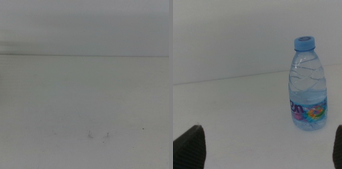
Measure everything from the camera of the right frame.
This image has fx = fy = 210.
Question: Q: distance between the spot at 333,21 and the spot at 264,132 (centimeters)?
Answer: Approximately 34.7 cm.

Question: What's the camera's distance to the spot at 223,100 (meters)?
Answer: Maybe 0.520 m.

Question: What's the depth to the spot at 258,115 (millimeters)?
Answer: It's 448 mm away.

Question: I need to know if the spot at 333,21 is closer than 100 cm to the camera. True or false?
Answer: True.

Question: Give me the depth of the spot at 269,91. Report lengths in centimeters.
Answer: That's 53.3 cm.

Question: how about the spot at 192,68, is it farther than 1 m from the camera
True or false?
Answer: False.

